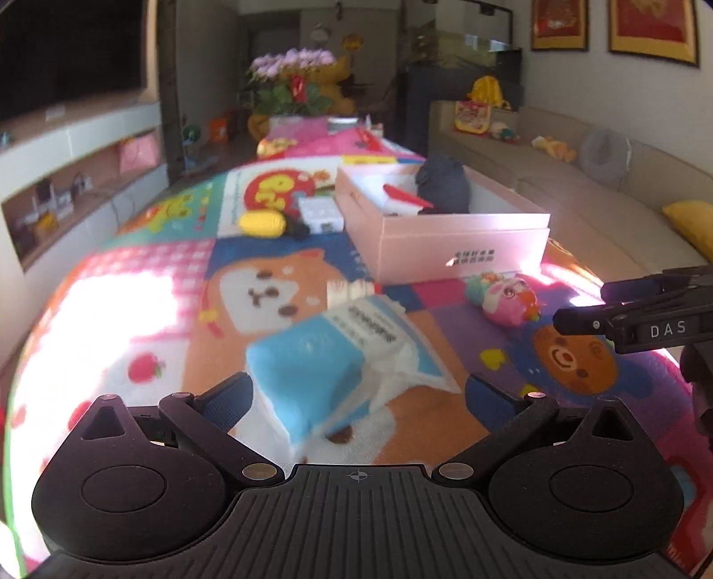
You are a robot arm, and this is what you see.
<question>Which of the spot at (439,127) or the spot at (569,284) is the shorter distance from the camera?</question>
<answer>spot at (569,284)</answer>
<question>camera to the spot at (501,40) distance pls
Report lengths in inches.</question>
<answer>82.6</answer>
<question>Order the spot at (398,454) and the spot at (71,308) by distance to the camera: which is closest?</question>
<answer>spot at (398,454)</answer>
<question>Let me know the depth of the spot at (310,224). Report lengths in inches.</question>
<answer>15.4</answer>
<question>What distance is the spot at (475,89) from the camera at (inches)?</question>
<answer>78.9</answer>
